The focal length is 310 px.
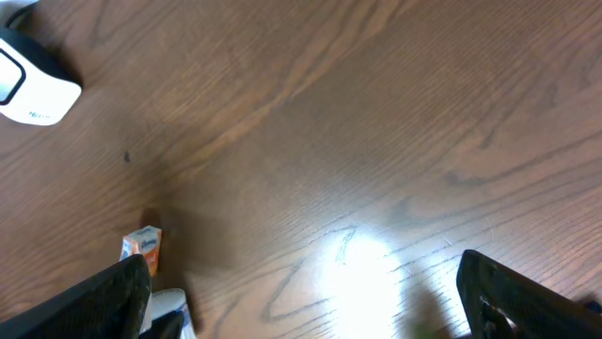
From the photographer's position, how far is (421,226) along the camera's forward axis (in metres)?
0.370

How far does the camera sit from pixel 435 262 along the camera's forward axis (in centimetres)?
37.2

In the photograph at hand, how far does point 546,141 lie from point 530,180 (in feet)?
0.146

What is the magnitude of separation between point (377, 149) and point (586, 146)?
0.706 ft

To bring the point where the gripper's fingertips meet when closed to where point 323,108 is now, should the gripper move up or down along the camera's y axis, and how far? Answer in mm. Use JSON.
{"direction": "up", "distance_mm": 108}

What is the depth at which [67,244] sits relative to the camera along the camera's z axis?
50.0cm

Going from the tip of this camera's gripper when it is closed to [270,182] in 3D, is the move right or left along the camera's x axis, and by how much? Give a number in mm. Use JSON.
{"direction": "left", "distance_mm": 37}

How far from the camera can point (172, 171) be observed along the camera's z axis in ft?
1.435

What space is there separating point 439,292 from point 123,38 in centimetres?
54.2

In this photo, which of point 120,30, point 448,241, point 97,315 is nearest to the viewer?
point 97,315

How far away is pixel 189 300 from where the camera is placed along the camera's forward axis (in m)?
0.462

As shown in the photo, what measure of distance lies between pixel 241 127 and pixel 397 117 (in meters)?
0.198

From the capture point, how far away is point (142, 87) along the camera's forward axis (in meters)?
0.430

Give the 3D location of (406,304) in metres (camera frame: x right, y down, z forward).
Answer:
(0.138, 0.174, 0.387)

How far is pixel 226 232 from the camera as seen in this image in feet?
1.414

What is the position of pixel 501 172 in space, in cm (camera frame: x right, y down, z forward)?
(23.0, 0.5, 34.2)

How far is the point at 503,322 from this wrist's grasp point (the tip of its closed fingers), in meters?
0.057

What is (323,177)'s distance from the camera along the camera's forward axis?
390 millimetres

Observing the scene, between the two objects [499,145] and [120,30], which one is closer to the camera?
[499,145]

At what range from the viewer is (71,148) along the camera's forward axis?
1.550ft

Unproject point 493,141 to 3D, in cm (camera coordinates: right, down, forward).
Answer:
(21.9, -3.0, 34.0)

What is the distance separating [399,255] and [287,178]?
171 millimetres

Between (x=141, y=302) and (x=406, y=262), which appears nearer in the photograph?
(x=141, y=302)

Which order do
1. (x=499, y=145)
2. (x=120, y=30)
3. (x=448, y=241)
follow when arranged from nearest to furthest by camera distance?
(x=499, y=145), (x=448, y=241), (x=120, y=30)

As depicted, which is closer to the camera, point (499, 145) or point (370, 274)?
point (499, 145)

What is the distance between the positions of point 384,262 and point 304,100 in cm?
22.8

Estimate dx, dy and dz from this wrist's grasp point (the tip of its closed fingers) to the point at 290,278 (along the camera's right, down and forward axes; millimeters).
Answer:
(-11, 116, 324)
